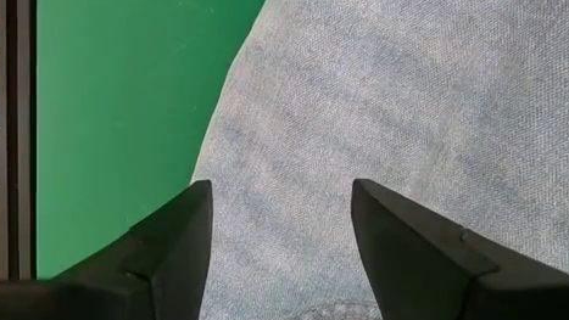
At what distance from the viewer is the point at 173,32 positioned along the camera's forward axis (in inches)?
7.63

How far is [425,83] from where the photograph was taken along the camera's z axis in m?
0.152

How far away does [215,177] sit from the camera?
172 mm

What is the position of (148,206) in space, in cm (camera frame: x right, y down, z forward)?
(-7.2, 2.4, 20.3)

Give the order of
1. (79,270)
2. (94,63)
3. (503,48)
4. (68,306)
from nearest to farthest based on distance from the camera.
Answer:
(68,306) < (79,270) < (503,48) < (94,63)

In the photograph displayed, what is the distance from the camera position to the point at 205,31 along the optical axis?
19.4 cm

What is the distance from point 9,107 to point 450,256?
0.223 metres

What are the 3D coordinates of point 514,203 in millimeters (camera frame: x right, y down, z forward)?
(80, 15, 147)

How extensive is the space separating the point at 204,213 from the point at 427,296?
0.154 ft

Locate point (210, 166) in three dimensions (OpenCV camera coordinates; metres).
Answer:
(-0.033, 0.003, 0.173)

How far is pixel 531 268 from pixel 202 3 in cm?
17.7

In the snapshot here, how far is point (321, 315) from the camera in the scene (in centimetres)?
16.5

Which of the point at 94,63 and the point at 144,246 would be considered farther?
the point at 94,63

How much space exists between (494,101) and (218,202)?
113mm

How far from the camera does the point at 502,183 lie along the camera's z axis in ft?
0.484

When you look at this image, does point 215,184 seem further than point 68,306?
Yes

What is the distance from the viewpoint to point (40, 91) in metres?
0.197

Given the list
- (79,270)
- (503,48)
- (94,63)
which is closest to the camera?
(79,270)

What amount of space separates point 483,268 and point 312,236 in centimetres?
10.7

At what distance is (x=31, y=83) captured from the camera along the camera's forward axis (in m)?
0.197

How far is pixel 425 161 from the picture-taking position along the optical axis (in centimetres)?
15.6

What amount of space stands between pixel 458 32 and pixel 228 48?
103 mm

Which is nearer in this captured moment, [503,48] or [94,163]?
[503,48]
